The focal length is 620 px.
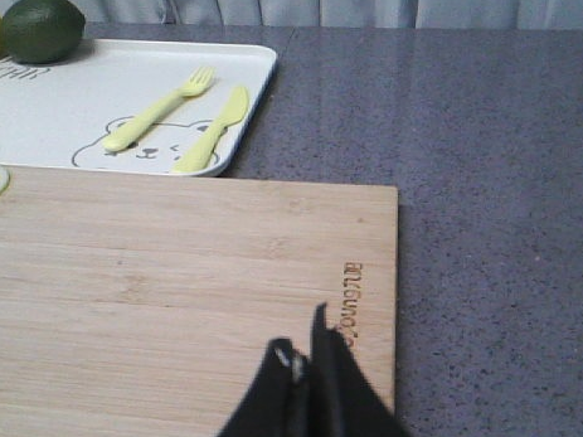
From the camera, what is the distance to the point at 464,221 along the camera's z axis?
411 millimetres

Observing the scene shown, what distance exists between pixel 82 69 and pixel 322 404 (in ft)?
2.014

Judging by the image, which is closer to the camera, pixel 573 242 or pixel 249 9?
pixel 573 242

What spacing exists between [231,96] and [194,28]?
0.229m

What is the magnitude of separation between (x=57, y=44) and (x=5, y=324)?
0.390m

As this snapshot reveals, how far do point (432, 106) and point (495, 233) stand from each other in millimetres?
192

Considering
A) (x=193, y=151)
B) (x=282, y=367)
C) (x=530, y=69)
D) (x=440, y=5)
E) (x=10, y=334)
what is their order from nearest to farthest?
(x=282, y=367), (x=10, y=334), (x=193, y=151), (x=530, y=69), (x=440, y=5)

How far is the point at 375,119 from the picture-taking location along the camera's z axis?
53.7cm

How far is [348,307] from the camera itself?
32.4 centimetres

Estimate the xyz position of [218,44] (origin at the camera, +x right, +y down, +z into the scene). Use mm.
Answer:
(-77, -183, 652)

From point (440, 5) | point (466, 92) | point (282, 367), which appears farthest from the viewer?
point (440, 5)

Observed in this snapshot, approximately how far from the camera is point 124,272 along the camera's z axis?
0.352 m

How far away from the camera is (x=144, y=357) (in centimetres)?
30.1

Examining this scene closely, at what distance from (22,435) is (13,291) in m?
0.099

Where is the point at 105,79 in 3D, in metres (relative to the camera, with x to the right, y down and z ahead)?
(-0.183, -0.136, 0.612)

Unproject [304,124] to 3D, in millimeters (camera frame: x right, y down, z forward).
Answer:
(11, -82, 534)

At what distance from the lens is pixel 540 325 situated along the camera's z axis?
332 mm

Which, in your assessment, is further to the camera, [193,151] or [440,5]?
[440,5]

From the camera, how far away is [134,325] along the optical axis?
1.046ft

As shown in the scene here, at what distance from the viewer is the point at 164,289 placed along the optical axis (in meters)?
0.340

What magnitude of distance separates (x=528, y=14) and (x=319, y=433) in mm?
716

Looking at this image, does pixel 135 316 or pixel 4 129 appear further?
pixel 4 129

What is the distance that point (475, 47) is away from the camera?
66.8cm
